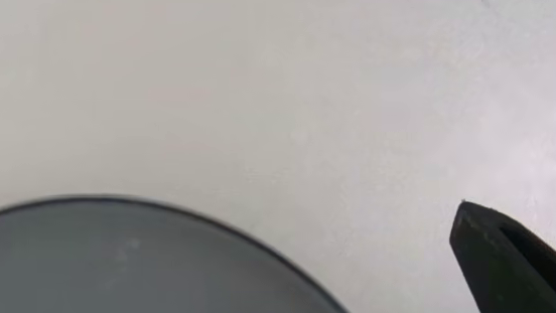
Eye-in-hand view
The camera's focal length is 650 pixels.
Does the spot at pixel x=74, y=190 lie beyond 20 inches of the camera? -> nope
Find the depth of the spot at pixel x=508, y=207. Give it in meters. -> It's roughly 0.242 meters from the lens.
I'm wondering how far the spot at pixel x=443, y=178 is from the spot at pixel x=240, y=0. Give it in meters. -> About 0.101 meters apart.
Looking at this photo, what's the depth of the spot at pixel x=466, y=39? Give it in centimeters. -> Close to 25.6 centimeters.
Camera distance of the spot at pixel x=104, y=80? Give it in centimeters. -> Around 25.1 centimeters.
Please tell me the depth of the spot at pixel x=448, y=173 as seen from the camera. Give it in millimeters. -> Maybe 245 millimeters.
